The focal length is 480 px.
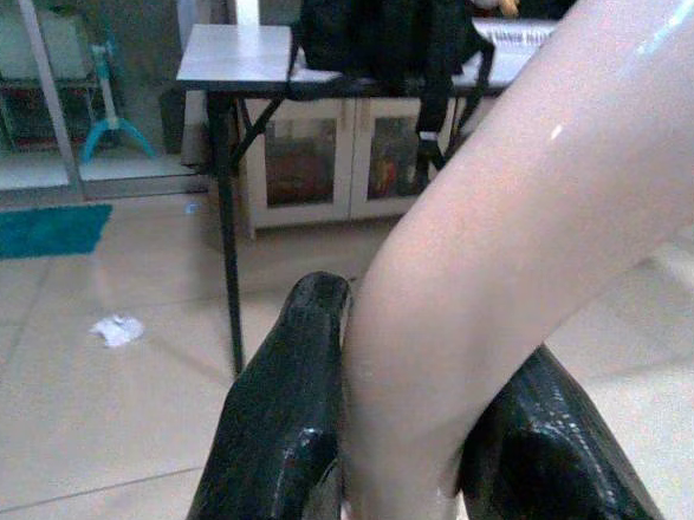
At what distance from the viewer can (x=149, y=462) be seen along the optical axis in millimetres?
894

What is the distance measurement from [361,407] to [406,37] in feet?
2.075

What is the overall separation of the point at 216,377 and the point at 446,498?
1029 millimetres

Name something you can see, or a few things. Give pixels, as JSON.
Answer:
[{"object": "dustpan handle", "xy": [505, 202]}]

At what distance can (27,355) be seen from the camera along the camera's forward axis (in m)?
1.082

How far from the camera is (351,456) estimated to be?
0.070 metres

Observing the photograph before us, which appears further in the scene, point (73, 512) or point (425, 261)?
point (73, 512)

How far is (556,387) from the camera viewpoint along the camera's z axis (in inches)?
2.40

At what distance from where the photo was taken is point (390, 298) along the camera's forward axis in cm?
6.1

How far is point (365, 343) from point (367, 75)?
67.0 centimetres

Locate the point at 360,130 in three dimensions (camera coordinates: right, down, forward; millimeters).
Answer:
(36, -362, 1328)

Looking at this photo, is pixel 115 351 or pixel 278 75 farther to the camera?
pixel 115 351

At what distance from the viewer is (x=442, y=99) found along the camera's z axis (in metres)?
0.641

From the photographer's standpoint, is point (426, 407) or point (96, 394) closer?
point (426, 407)

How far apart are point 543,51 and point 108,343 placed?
121.8 centimetres

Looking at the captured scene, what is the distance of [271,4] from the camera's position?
1165 millimetres

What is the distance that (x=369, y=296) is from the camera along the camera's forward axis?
0.212 ft

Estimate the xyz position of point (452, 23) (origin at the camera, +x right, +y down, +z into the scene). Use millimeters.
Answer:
(137, -309, 612)
